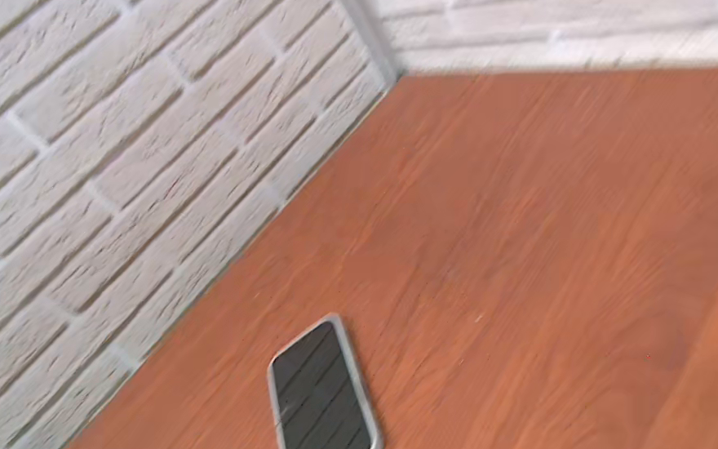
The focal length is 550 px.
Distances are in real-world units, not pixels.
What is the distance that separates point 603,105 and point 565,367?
270mm

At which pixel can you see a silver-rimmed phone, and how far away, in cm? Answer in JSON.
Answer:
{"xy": [325, 409], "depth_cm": 42.5}

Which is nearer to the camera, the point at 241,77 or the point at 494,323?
the point at 494,323

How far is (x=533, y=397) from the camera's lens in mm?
329

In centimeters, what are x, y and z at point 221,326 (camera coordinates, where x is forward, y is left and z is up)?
(60.1, 14.0, -10.3)

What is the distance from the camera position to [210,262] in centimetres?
72.9

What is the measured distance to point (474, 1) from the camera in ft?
2.162

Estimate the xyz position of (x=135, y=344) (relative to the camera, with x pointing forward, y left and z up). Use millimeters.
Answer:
(697, 260, -138)

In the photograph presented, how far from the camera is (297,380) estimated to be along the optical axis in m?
0.465

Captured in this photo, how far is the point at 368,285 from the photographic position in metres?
0.509

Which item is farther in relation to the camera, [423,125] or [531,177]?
[423,125]

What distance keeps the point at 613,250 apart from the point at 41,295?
22.91 inches

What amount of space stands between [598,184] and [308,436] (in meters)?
0.294

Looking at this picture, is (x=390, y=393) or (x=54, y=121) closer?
(x=390, y=393)

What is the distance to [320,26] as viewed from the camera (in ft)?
2.470

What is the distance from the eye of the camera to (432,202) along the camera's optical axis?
1.787 feet

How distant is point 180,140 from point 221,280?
15.7 cm

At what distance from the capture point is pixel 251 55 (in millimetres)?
713
